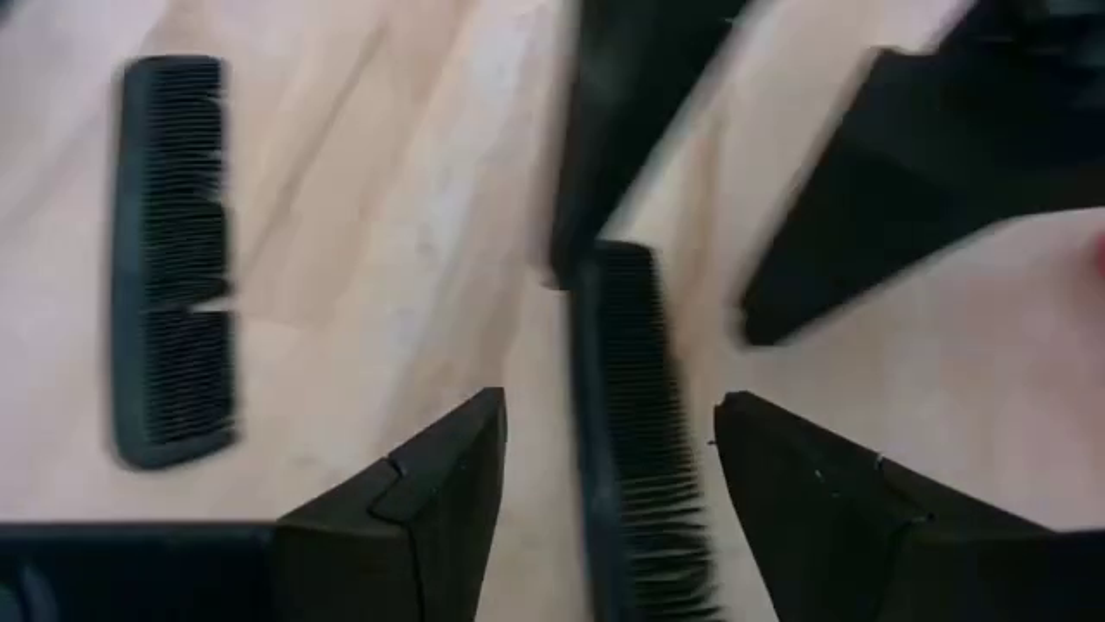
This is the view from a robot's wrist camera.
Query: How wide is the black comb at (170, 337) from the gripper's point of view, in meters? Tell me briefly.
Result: It's about 0.030 metres across.
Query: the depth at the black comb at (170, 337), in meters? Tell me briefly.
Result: It's about 0.141 metres away.
